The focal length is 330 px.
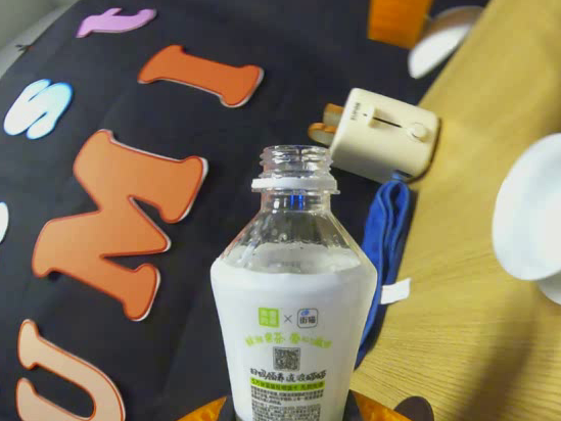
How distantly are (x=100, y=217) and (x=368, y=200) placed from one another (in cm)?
46.0

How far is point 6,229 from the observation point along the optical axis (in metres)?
0.469

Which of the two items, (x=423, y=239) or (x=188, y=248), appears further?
(x=188, y=248)

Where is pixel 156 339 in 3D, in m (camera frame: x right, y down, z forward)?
(-0.191, 0.218, 0.436)

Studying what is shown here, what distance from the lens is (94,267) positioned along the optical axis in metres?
0.459

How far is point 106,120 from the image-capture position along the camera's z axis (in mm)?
565

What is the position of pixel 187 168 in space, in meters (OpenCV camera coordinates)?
(-0.159, -0.087, 0.546)

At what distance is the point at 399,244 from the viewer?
15.38 inches

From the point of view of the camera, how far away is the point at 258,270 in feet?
0.280

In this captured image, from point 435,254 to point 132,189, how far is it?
470 mm

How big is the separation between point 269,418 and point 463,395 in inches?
5.59

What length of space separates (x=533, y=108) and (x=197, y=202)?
481 mm

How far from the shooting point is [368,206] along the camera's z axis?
552 millimetres

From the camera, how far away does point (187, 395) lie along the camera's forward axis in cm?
40.9

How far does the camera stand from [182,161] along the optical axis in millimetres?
549

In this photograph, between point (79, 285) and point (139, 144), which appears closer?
point (79, 285)

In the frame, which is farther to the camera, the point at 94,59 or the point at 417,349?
the point at 94,59

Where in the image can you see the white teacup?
(555, 209)
